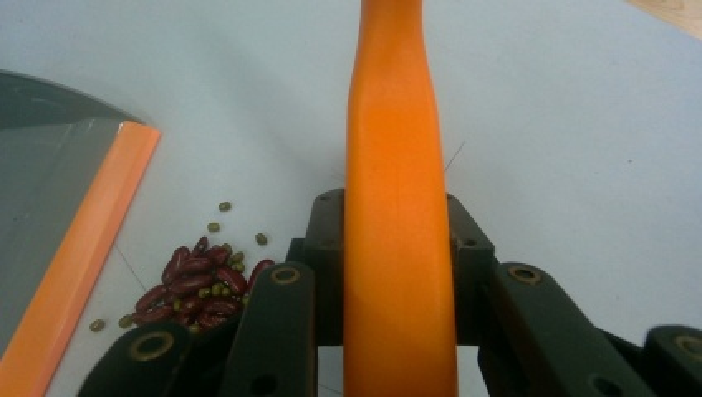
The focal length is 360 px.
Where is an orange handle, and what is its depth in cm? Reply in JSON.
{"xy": [398, 283], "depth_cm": 7.3}
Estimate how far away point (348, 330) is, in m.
0.073
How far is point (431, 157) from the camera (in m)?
0.083
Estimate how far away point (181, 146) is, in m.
0.179
